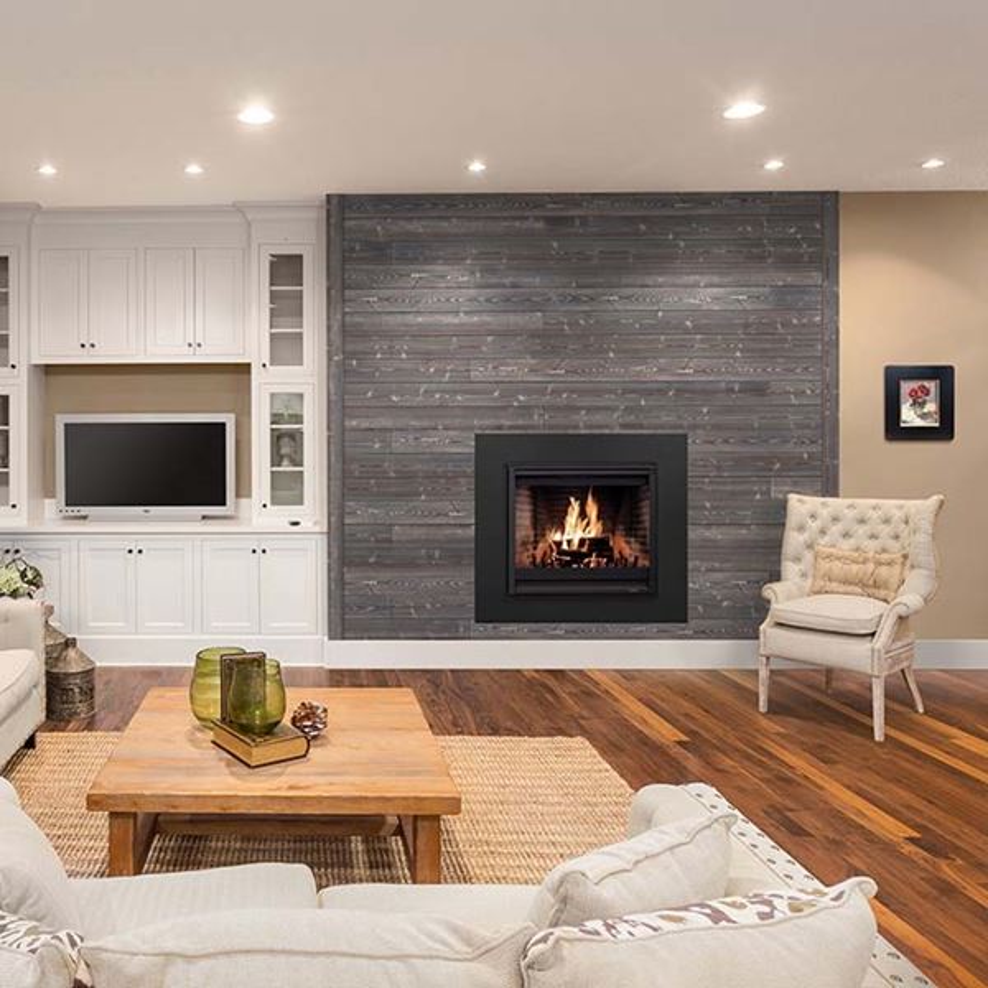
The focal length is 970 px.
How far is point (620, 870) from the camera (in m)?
1.130
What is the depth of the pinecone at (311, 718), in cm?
286.3
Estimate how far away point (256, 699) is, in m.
2.654
